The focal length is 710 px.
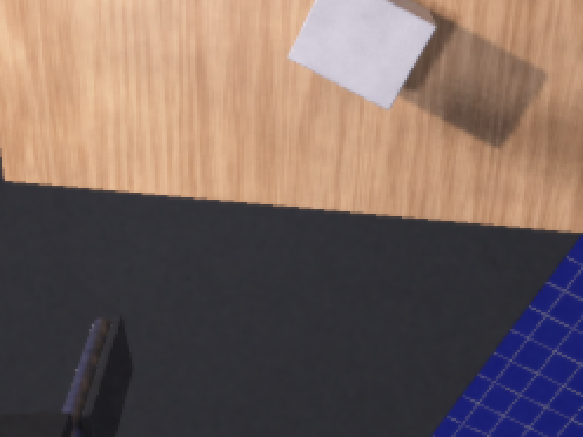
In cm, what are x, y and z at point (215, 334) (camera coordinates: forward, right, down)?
(57.2, -6.2, 9.4)

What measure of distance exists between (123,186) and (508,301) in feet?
0.985

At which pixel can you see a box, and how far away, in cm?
[363, 36], 39.3 cm

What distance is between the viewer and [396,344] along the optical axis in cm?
55.6

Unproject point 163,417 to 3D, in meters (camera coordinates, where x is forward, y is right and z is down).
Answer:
(0.613, -0.110, 0.171)

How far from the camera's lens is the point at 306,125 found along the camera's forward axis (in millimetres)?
491

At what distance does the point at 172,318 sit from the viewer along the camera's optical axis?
1.872ft

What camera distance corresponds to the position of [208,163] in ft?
1.675

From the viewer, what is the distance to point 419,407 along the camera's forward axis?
1.896ft

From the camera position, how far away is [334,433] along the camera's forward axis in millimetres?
598

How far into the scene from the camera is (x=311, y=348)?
567 millimetres

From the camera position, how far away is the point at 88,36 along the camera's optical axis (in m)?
0.483
